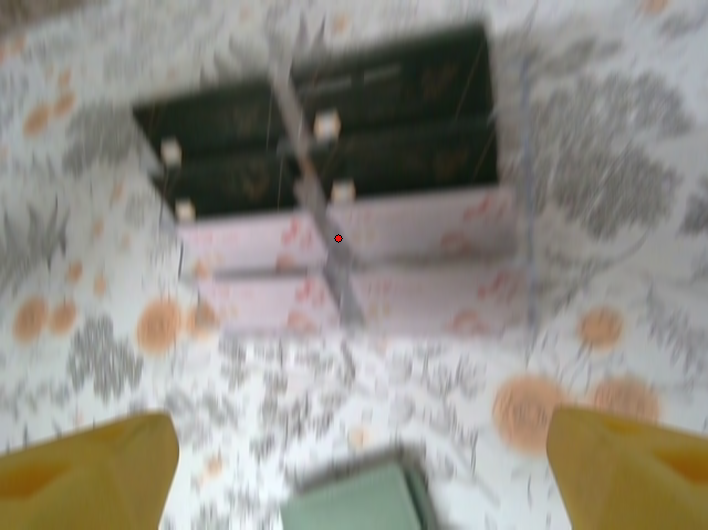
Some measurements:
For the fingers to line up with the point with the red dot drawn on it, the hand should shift 1.0 cm left.
